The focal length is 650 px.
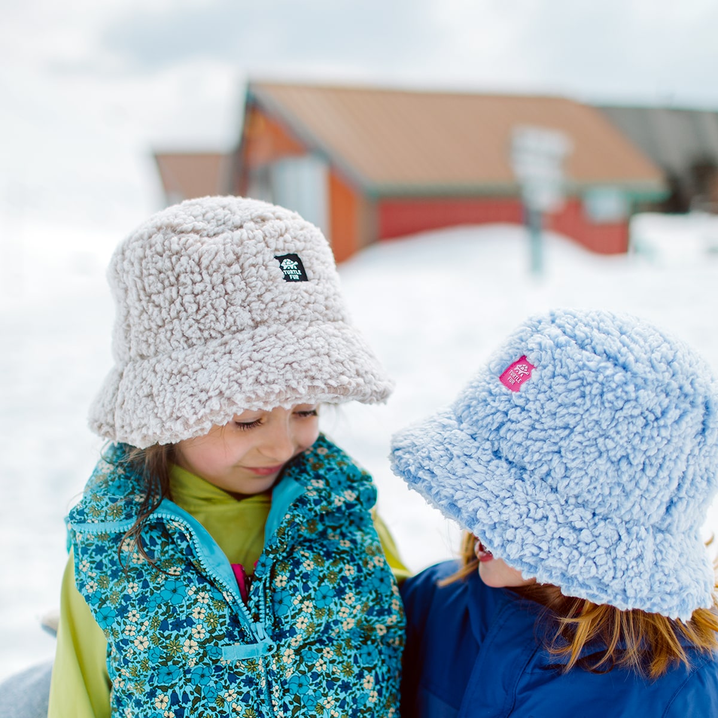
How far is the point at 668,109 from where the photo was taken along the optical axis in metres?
17.1

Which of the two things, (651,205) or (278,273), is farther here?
(651,205)

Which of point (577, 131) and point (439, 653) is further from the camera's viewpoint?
point (577, 131)

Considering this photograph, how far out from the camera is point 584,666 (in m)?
1.01

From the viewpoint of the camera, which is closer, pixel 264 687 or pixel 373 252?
pixel 264 687

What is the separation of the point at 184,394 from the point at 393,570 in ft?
2.15

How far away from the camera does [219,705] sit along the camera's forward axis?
108 centimetres

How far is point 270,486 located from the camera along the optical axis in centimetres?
130

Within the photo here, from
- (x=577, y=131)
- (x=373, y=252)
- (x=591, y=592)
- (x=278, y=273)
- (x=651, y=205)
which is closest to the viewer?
(x=591, y=592)

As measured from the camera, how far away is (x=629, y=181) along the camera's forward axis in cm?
1047

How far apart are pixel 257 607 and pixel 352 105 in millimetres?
9307

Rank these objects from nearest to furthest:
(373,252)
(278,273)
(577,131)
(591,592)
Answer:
(591,592)
(278,273)
(373,252)
(577,131)

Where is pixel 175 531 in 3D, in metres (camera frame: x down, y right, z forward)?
(0.30, -0.32, 1.12)

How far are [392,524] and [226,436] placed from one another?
1328mm

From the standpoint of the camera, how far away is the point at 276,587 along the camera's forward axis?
1.14 metres

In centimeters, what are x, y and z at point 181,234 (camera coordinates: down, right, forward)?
(-21, -29, 107)

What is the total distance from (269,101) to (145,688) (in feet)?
29.7

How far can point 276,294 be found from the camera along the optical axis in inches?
42.1

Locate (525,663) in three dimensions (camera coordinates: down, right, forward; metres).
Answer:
(0.49, 0.27, 1.04)

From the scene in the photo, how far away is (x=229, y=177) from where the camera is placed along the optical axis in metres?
11.9

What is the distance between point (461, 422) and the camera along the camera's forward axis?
3.49 feet

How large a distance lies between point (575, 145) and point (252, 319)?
433 inches

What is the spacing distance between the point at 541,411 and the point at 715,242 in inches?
493
